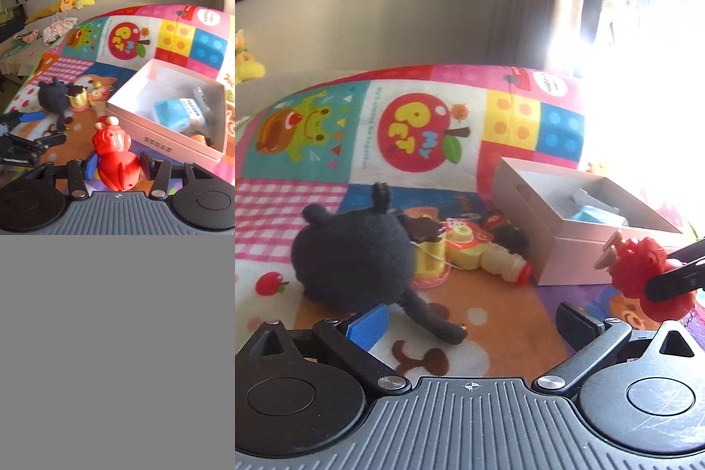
[request] Hey, which is nearer the camera, the spot at pixel (134, 161) or the spot at pixel (62, 176)?
[reply] The nearer one is the spot at pixel (62, 176).
[request] Which has more distance from the camera: the box near (155, 130) or the spot at pixel (49, 131)?
[reply] That's the spot at pixel (49, 131).
[request] Could you work out the distance between the spot at pixel (185, 66) and the spot at pixel (151, 60)?
[reply] It's about 0.114 m.
[request] farther from camera: the spot at pixel (151, 60) than the spot at pixel (45, 22)? Reply YES or NO.
[reply] NO.
[request] Work out how far the spot at pixel (28, 105) is from the camera's viewpoint.
[reply] About 0.337 m.
[request] The spot at pixel (28, 105) is how far from the box near (155, 130)?
[reply] Roughly 0.357 m in a straight line.
[request] Give me the range from the camera to the spot at pixel (185, 66).
[reply] The spot at pixel (185, 66) sits about 0.330 m away.
[request] Work out how far the spot at pixel (49, 131) is from the spot at pixel (62, 176).
[reply] Around 0.219 m, point to point.
